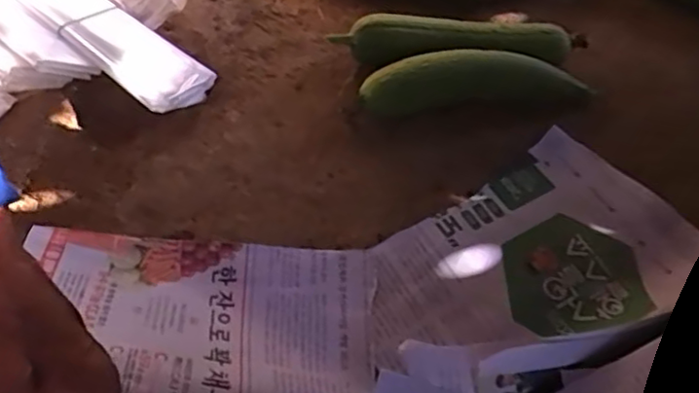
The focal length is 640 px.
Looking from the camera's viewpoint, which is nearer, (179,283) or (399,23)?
(179,283)

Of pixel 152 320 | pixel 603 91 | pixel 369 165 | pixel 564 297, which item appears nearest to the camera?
pixel 152 320

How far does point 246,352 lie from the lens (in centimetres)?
46.7

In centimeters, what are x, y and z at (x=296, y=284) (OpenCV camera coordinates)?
(-4.2, 6.9, 51.0)

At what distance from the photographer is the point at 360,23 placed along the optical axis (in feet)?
2.02

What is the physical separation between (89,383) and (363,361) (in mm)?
238

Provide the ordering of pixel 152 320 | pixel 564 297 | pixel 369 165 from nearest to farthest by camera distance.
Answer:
pixel 152 320
pixel 564 297
pixel 369 165

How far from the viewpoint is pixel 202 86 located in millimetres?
614

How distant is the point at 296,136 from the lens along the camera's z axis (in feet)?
1.93

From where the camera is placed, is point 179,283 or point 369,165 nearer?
point 179,283

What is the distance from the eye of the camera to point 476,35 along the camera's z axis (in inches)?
23.86

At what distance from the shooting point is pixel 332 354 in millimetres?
483

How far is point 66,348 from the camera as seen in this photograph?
28.3 cm

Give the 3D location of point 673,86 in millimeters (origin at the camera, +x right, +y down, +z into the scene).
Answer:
(344, -118, 687)

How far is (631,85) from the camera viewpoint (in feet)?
2.19

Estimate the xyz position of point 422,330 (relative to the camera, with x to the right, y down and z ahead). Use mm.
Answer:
(55, 102, 499)

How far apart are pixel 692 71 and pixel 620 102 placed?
12.0cm

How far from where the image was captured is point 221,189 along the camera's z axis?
1.817 ft

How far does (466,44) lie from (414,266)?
0.730 ft

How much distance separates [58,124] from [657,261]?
54.1 centimetres

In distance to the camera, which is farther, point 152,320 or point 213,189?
point 213,189

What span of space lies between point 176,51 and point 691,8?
56.2 centimetres

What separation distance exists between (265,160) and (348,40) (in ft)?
0.49
